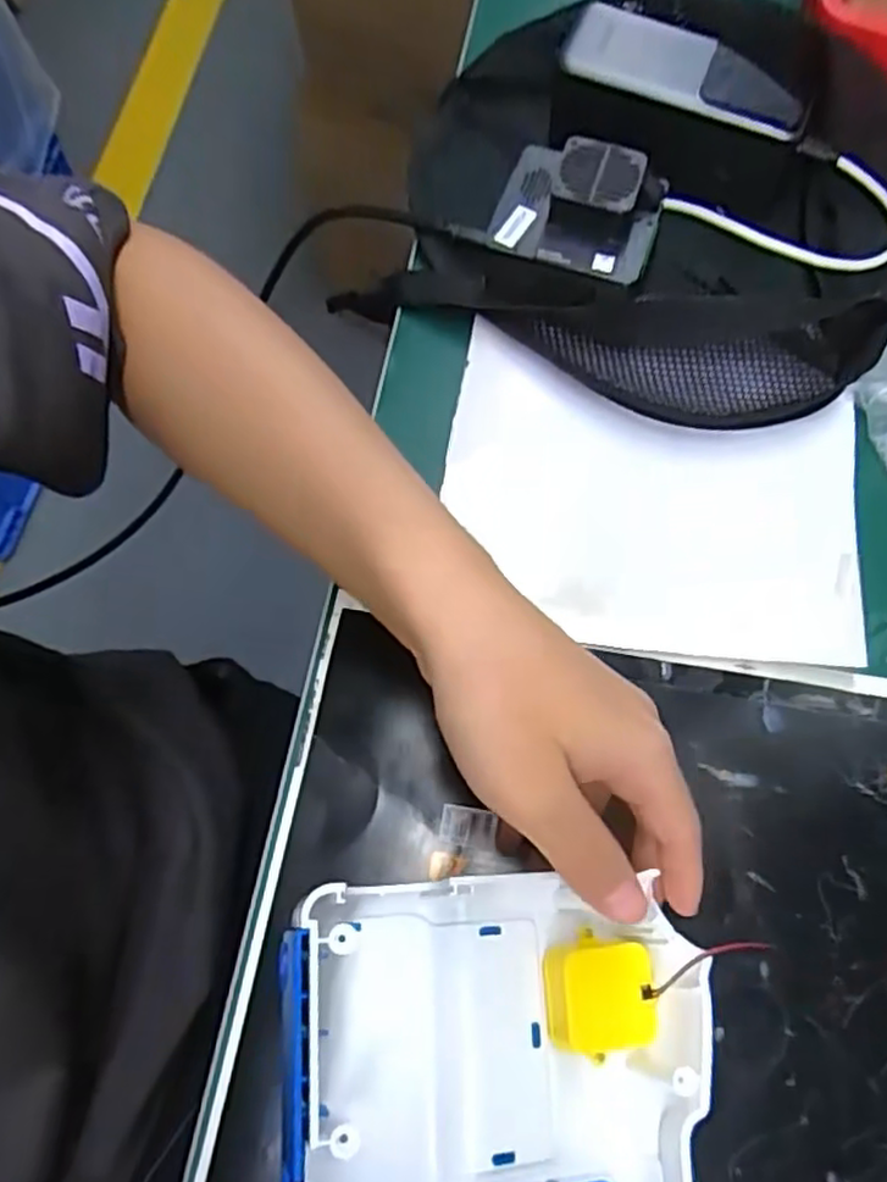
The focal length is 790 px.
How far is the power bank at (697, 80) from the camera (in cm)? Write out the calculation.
Edges: (568, 35), (805, 111)
Real span ≈ 12.7 cm
Span in the image = √((805 − 568)² + (111 − 35)²) = 249 px
Depth = focal length × real span / span in the image = 790 × 12.7 / 249 = 40.3 cm
